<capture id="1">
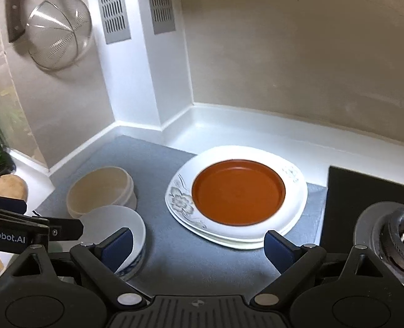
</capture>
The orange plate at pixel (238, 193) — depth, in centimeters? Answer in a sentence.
Looking through the camera, the orange plate at pixel (238, 193) is about 36.6 centimetres away.
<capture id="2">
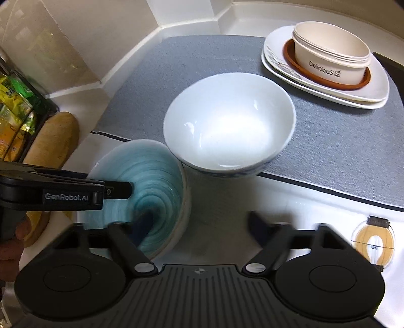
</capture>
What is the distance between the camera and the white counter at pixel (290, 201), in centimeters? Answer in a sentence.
From the viewpoint of this photo, the white counter at pixel (290, 201) is 15.9 centimetres away.
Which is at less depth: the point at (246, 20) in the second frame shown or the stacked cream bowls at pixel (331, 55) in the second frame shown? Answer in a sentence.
Comparing the point at (246, 20) in the second frame shown and the stacked cream bowls at pixel (331, 55) in the second frame shown, the smaller distance from the camera belongs to the stacked cream bowls at pixel (331, 55) in the second frame shown.
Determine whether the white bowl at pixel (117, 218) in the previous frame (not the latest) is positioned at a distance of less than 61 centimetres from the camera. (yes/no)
Yes
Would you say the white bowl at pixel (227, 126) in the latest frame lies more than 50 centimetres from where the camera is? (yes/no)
No
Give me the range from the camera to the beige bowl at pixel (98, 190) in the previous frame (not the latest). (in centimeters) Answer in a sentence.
The depth of the beige bowl at pixel (98, 190) in the previous frame (not the latest) is 39.7 centimetres.
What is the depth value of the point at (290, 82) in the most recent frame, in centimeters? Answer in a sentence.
The range from the camera to the point at (290, 82) in the most recent frame is 19.7 centimetres.
